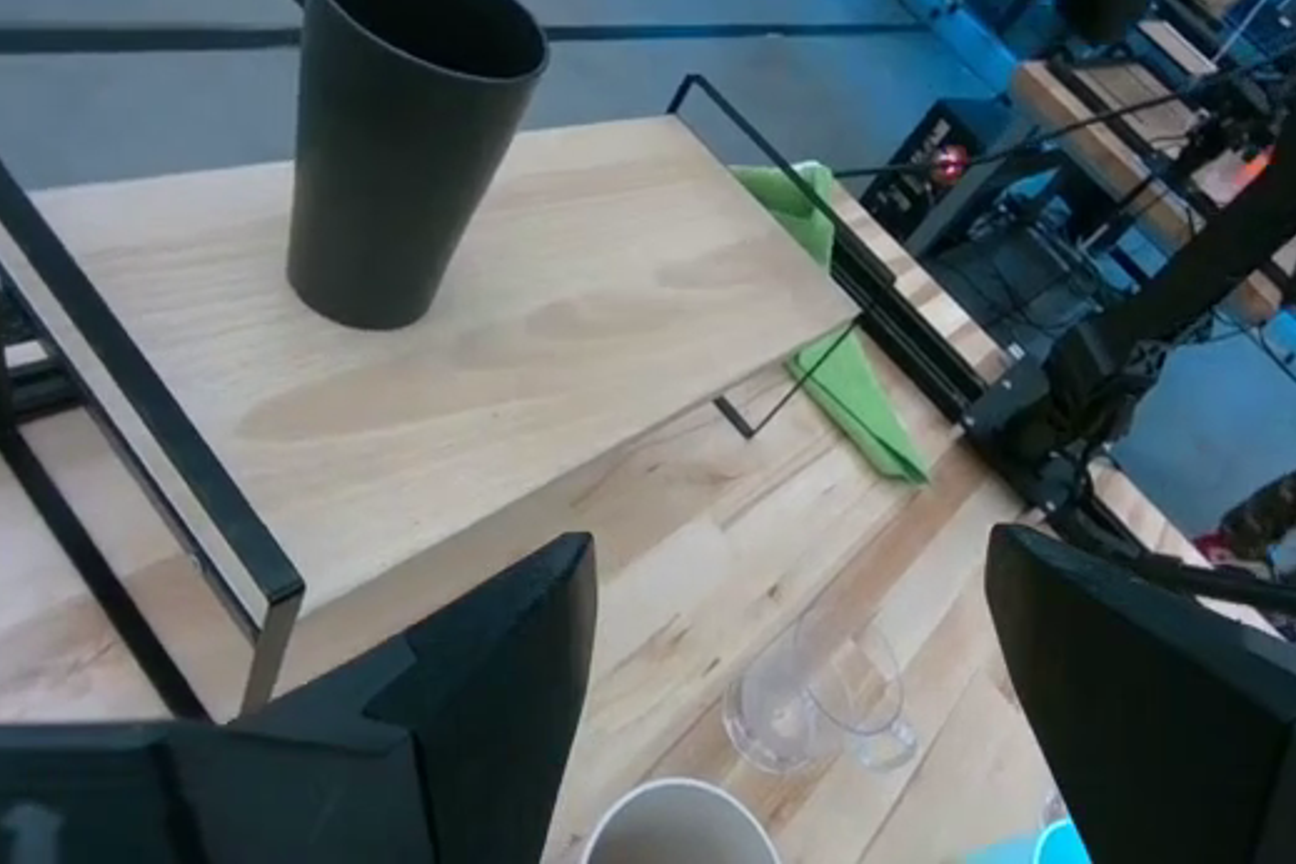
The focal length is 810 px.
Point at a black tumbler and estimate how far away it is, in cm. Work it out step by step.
Location: (393, 206)
Opposite edges: (298, 139), (502, 153)
Size in pixels = √((502 - 298)² + (153 - 139)²) = 204 px
Physical size ≈ 6.8 cm
Distance from the camera = focal length × physical size / size in pixels = 810 × 6.8 / 204 = 27.0 cm
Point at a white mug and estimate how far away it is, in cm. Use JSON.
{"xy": [675, 825], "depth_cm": 33.0}
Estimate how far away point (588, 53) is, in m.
2.605
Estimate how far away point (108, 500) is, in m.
0.386
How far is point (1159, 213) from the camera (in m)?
1.827
